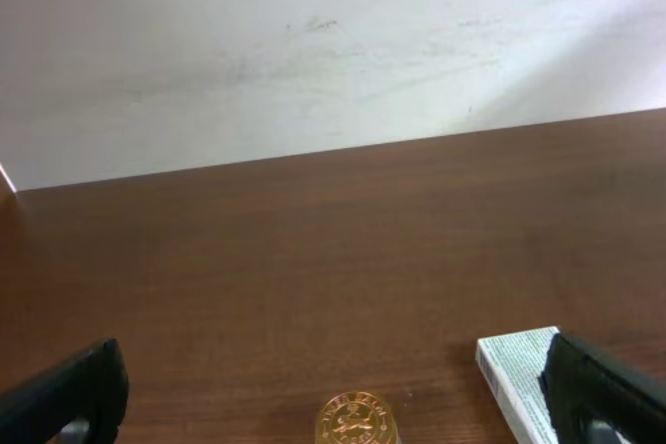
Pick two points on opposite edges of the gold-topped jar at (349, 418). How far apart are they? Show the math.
Real span ~ 3.6 cm
Edge pixels: (316, 418), (393, 418)
Span in the image = 393 - 316 = 77 px
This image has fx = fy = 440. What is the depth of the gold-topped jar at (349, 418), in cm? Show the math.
Depth = focal length * real span / span in the image = 440 * 3.6 / 77 = 20.6 cm
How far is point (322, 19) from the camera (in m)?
0.535
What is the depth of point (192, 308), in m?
0.372
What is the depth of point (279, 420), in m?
0.269
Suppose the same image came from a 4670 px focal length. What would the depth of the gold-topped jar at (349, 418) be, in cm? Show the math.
Depth = focal length * real span / span in the image = 4670 * 3.6 / 77 = 218.3 cm
